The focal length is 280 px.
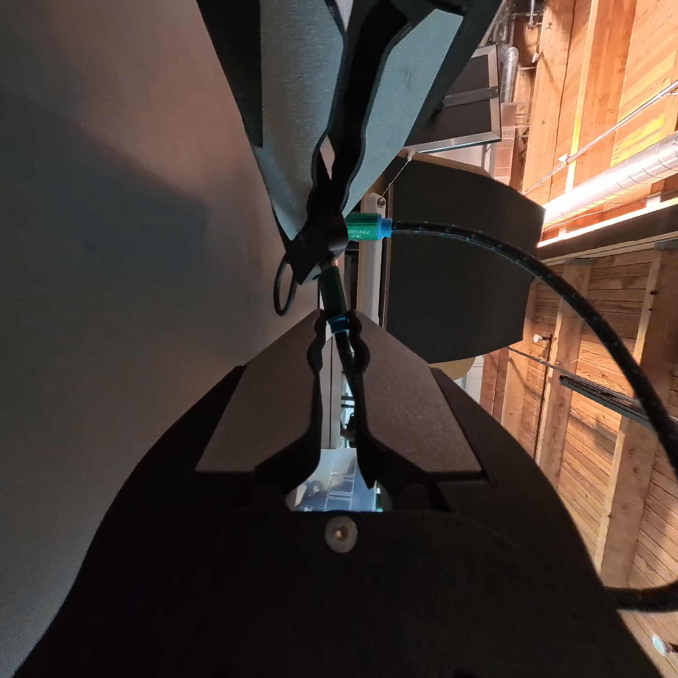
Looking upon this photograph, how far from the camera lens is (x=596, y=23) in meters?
3.21

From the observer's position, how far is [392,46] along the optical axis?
0.09 meters

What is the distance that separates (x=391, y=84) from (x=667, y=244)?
3.67 m

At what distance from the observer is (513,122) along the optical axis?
472.6 cm

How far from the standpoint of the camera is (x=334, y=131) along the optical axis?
134 millimetres

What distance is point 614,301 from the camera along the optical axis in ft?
10.62

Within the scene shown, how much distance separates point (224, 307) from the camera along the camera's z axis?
18.4 centimetres

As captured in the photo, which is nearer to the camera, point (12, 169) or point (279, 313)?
point (12, 169)

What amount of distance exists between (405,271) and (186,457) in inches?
15.07

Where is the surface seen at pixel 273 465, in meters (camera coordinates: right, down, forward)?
(-0.015, 0.029, 0.065)

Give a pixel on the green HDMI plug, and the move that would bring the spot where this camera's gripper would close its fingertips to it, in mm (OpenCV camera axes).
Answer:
(332, 290), offset (-3, -11, -10)

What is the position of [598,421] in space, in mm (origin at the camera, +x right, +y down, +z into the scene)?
(3102, 983, 3406)

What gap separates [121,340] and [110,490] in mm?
58

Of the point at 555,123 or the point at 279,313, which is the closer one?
the point at 279,313

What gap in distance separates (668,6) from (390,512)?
526.2 cm

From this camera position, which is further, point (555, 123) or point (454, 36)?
point (555, 123)

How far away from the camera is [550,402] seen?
3940mm

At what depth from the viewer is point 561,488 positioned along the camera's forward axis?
4.00 m
